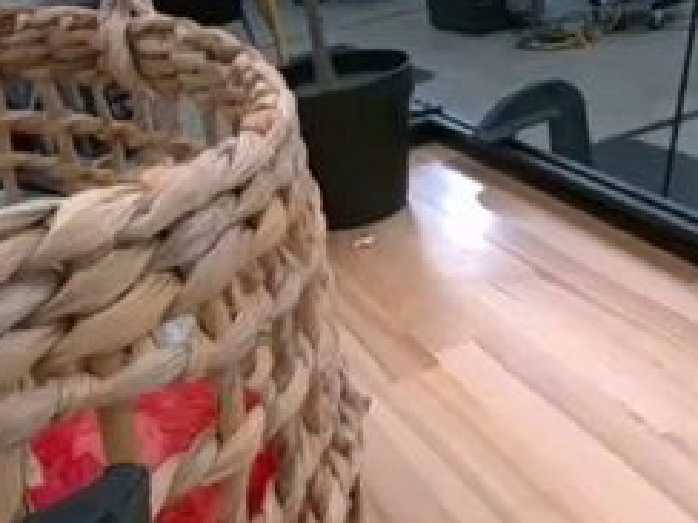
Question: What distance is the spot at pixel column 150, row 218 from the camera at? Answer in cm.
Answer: 14.9 cm

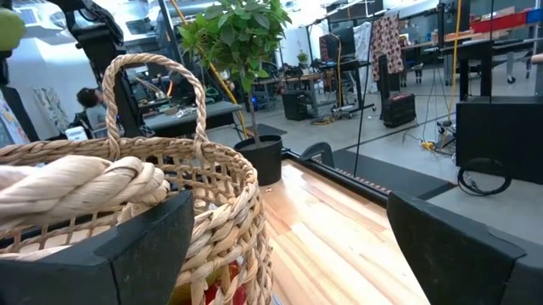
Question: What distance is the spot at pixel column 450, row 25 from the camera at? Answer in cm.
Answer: 305.5 cm

